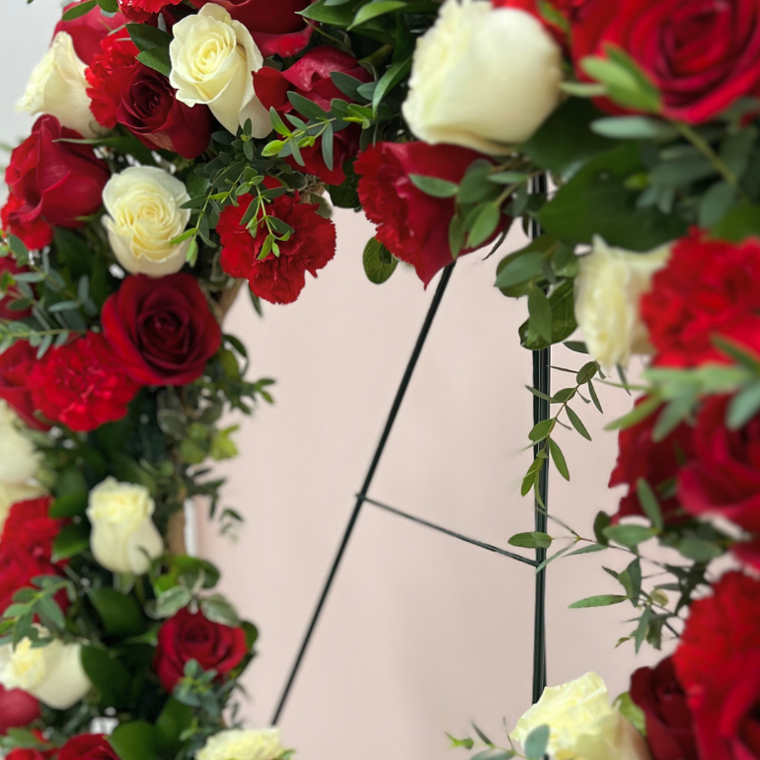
1. How far is the white rose located at (483,76) from me, looking through this camera? [centimetres]
44.8
2. Find the depth of the red rose located at (708,15). [centimetres]
41.3
3. Is the spot at pixel (434,92) less than 30 cm out from the lens? True or false?
false
4. Estimate the distance between the camera and the spot at pixel (749,84). [centimetres]
40.3
5. What is the Euclidean distance between the red rose located at (708,15) and the white rose located at (483,76)? [centimetres]
7.4
